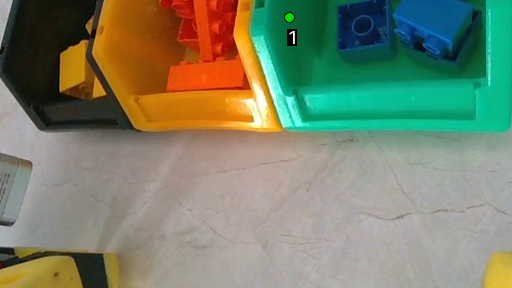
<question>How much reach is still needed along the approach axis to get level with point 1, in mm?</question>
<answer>Approx. 170 mm.</answer>
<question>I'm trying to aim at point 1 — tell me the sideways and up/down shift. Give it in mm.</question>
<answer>The move is 7 mm right and 17 mm up.</answer>
